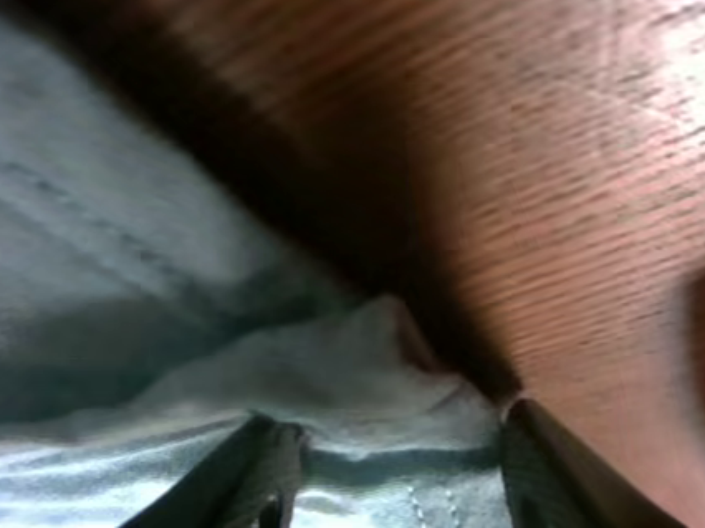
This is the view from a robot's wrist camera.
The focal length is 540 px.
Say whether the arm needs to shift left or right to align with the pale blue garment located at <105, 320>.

left

